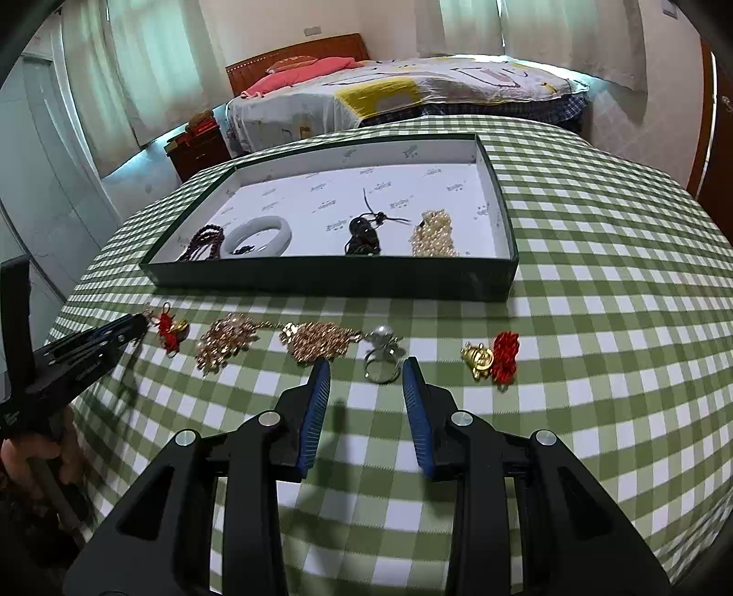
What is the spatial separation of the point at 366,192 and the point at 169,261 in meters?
0.23

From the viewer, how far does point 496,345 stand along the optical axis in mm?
136

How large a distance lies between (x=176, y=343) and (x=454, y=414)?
0.673ft

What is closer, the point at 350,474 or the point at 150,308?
the point at 350,474

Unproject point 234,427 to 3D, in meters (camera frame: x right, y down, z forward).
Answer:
(-0.075, 0.075, 0.136)

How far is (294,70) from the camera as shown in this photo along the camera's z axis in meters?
1.61

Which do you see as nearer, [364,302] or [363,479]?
[363,479]

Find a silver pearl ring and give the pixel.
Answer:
(383, 355)

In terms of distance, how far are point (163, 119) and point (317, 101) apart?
2.06 m

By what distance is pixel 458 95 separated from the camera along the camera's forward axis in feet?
2.06

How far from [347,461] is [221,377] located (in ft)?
0.32

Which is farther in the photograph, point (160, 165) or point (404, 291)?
point (160, 165)

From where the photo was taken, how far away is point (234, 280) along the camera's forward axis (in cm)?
20.0

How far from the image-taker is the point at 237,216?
0.994 feet

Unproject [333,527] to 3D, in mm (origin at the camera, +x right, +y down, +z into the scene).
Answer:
(-15, 103, 94)

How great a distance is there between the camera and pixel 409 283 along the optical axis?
16.2cm

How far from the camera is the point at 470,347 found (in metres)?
0.14

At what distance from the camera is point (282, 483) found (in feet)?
0.37
